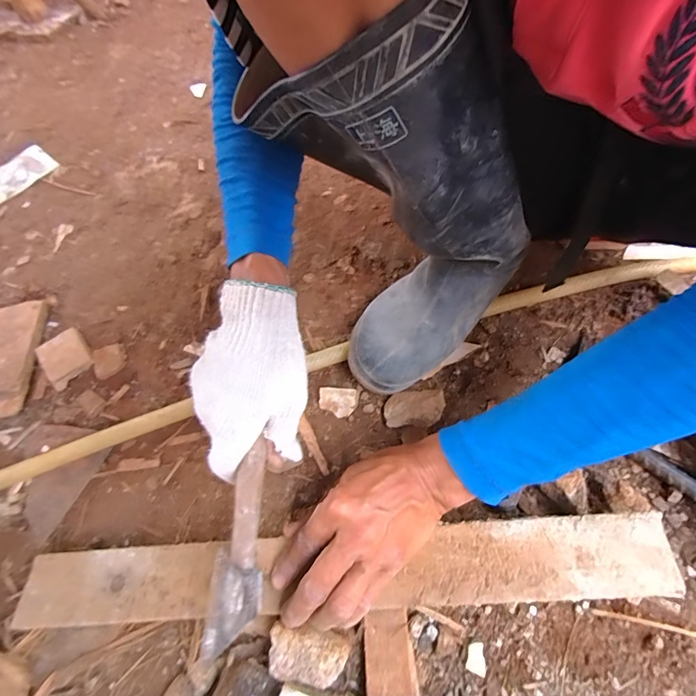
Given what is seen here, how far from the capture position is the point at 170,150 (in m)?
0.650

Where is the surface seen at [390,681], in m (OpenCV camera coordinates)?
(0.032, 0.252, 0.289)

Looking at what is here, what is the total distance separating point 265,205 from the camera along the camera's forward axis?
31.3 cm

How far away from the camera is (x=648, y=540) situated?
0.293 meters

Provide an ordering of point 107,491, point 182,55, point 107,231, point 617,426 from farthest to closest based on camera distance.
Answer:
1. point 182,55
2. point 107,231
3. point 107,491
4. point 617,426

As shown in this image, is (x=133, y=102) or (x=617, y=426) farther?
(x=133, y=102)

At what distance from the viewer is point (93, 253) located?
0.556 meters

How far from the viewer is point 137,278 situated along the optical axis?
530 mm

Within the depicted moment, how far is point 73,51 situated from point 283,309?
3.168ft

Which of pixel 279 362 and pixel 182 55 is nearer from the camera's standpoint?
pixel 279 362

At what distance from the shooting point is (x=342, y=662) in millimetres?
291

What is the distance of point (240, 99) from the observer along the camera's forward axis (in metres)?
0.277

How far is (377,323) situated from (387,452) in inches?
5.87

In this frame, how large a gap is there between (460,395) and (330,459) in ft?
0.510

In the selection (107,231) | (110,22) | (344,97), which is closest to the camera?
(344,97)

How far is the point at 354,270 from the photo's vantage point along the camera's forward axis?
51.3 centimetres

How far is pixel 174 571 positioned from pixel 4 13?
4.367ft

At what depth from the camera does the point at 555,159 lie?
0.292 meters

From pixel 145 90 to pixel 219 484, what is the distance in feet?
2.601

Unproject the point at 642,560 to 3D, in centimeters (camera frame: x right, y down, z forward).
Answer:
(22.2, 16.0, 28.8)

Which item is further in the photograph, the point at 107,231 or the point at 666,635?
the point at 107,231

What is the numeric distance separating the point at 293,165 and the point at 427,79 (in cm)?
18.1

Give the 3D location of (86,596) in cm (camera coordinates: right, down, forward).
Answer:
(-22.0, 21.0, 32.3)
